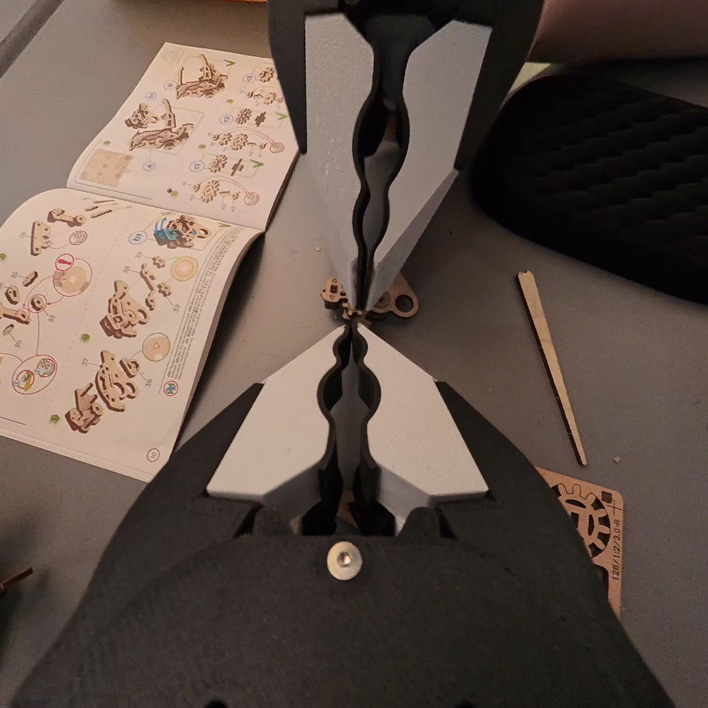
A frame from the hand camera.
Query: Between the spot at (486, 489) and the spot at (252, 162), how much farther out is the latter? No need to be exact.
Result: 14 centimetres
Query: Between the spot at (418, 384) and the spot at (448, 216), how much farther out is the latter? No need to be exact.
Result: 9 centimetres
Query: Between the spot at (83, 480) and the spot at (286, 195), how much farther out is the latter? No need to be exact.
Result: 5 centimetres
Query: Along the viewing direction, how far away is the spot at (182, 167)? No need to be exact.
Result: 20 centimetres
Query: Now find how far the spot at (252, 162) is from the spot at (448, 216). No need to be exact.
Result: 14 centimetres
